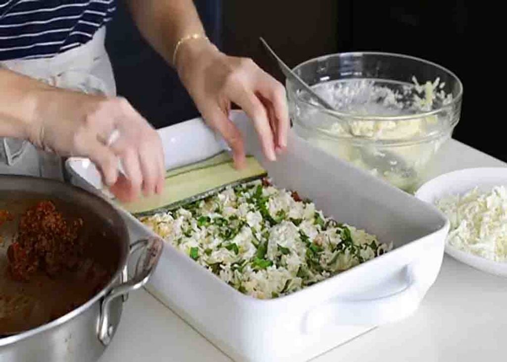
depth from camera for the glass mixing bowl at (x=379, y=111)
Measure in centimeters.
The depth is 184.1 cm.
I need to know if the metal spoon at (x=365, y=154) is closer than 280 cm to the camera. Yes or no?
yes
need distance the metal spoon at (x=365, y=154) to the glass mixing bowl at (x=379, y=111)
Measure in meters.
They're about 0.162 m apart.
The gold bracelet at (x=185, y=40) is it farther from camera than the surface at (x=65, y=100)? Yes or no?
yes
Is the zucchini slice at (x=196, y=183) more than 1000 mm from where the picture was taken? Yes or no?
yes
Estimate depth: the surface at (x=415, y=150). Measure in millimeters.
1692 mm.
